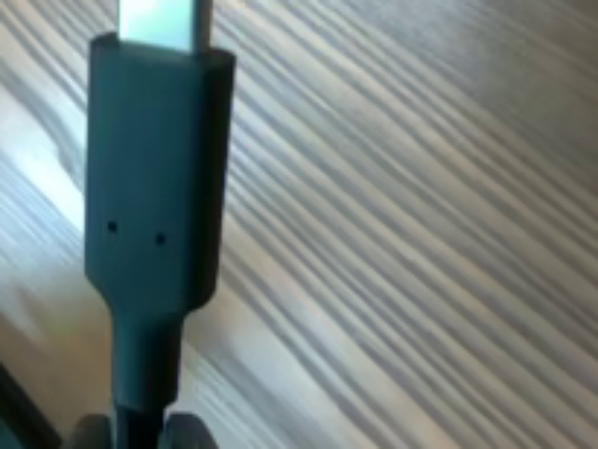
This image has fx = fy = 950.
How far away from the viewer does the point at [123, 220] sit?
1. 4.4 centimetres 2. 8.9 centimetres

2.

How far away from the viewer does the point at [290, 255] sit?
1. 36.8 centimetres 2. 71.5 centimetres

1.

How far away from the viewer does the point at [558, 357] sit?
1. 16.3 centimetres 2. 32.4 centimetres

2.

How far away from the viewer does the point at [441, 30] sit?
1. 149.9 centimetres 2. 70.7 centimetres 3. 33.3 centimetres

3.

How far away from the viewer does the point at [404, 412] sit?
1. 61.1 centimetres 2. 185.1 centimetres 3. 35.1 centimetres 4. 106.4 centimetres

3.

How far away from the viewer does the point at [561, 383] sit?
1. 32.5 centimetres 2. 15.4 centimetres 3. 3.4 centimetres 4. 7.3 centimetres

1.

